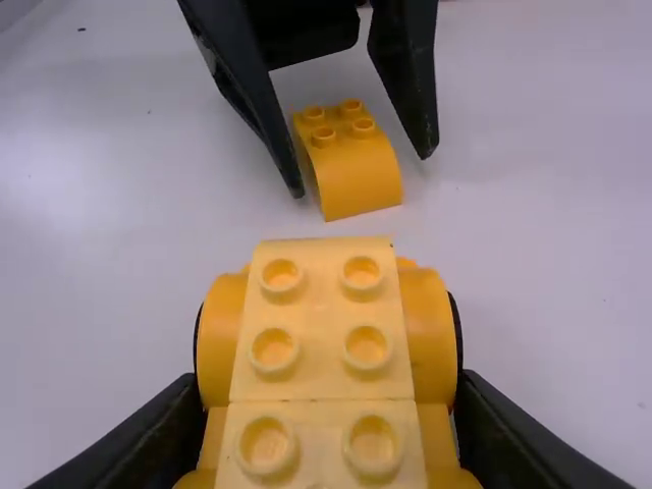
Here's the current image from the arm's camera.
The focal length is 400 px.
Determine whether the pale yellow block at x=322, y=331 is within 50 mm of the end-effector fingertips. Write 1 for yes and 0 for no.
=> 1
